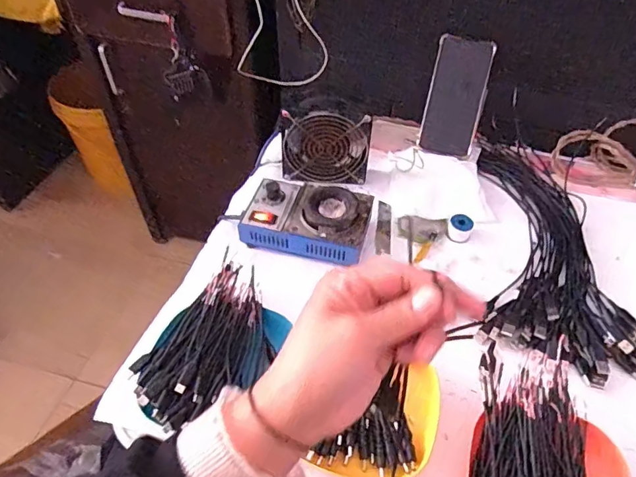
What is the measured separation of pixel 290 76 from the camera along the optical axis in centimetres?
79.1

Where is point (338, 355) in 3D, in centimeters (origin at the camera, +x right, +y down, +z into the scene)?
(1.2, 6.4, 26.4)

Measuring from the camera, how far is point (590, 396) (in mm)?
476

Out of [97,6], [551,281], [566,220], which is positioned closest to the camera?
[551,281]

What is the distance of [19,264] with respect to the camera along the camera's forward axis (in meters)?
1.263

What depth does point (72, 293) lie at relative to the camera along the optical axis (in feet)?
4.185

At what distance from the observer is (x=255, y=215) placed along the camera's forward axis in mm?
587

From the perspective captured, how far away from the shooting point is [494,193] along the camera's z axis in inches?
25.87

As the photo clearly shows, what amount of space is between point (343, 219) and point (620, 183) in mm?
432

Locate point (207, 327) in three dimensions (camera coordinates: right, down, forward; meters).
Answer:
(-0.109, 0.088, 0.485)

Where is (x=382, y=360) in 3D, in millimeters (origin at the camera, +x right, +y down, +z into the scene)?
(38, 72, 281)

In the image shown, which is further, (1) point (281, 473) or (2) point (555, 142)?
(2) point (555, 142)

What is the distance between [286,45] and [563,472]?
0.670 metres

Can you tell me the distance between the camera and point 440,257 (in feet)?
1.974

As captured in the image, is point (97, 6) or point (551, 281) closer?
point (551, 281)

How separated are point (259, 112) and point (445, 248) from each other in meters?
0.489

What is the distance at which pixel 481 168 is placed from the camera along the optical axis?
69.7 centimetres

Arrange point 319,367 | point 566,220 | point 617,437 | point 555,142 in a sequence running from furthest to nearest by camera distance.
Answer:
point 555,142 > point 566,220 > point 617,437 > point 319,367

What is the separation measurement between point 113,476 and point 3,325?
1.138 metres

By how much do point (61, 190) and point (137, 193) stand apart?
24.9 cm

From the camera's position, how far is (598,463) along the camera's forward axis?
0.409 m

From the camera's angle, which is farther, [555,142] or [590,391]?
[555,142]

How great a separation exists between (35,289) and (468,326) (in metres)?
1.139
